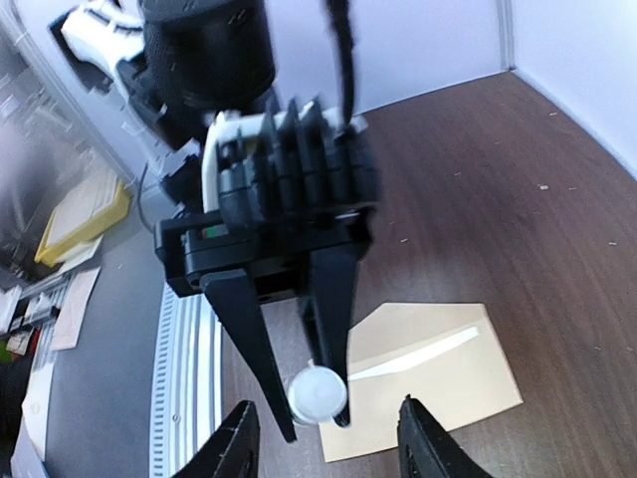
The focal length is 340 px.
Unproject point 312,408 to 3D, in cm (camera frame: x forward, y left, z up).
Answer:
(10.5, 0.4, -5.9)

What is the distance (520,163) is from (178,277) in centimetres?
53.2

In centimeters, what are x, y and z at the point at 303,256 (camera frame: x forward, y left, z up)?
(14.2, 0.9, -0.8)

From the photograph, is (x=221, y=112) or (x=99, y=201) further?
(x=99, y=201)

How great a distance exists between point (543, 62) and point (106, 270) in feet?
3.564

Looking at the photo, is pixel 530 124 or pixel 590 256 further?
pixel 530 124

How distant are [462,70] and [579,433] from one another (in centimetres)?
77.3

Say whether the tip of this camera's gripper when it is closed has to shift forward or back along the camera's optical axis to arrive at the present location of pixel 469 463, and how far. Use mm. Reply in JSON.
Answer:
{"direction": "back", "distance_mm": 35}

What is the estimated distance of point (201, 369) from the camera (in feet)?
1.425

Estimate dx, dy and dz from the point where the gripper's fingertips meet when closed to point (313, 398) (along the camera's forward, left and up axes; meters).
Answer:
(0.014, 0.005, 0.000)

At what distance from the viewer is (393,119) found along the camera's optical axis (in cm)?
66.0

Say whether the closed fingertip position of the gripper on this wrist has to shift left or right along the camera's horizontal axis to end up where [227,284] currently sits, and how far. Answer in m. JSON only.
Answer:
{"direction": "left", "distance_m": 0.039}

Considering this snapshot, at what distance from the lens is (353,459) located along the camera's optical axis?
1.011 ft

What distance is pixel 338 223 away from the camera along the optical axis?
0.146m

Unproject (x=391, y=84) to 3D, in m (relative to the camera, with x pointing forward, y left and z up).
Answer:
(0.710, -0.156, 0.349)

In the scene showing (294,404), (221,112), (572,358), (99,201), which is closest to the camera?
(294,404)

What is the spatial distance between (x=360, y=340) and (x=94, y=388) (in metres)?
0.483

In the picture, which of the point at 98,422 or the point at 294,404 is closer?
the point at 294,404

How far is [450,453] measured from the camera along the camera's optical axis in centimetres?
6.1

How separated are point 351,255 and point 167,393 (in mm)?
432

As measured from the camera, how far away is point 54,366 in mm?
531

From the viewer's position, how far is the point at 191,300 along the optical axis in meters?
0.521

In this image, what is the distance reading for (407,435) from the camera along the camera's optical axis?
0.272 feet

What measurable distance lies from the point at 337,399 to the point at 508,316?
1.070 ft

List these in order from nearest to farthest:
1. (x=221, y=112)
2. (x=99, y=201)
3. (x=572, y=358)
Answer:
(x=221, y=112)
(x=572, y=358)
(x=99, y=201)

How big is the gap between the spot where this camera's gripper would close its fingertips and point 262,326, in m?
0.047

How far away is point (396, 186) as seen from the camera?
0.537 metres
